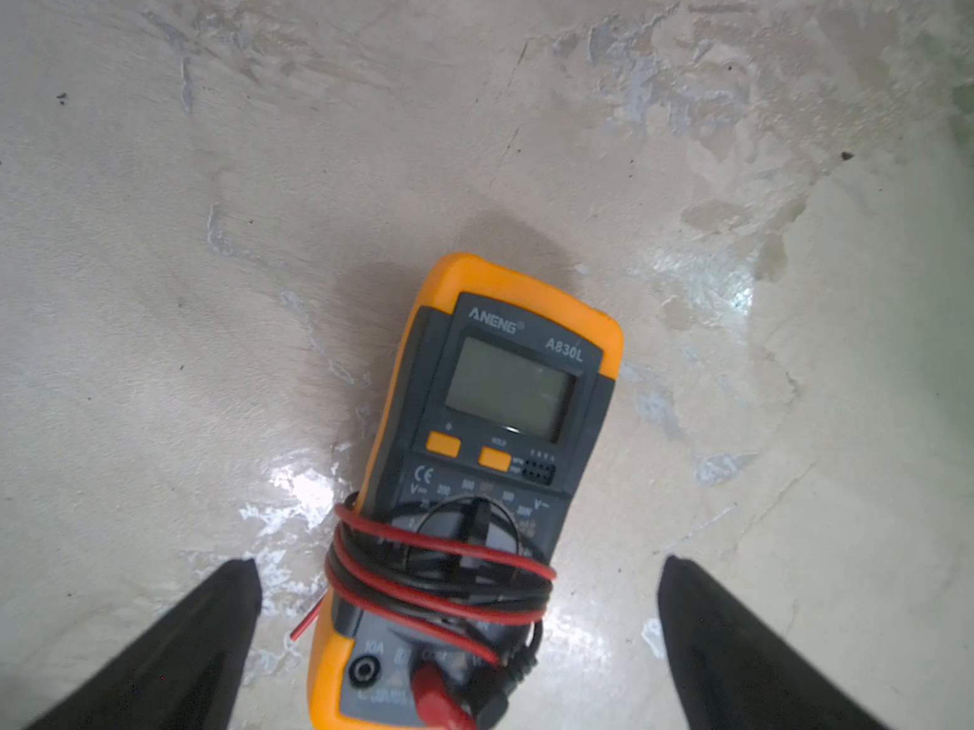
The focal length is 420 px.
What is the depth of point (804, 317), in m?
0.175
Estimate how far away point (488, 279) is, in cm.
13.0
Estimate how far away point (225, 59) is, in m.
0.150
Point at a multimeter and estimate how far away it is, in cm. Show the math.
Location: (508, 356)
Edges: (363, 483), (557, 539)
Size in the image = sqrt((557 - 363)**2 + (539 - 483)**2) = 202 px
Real size ~ 6.6 cm
Distance = focal length * real size / size in the image = 420 * 6.6 / 202 = 13.7 cm
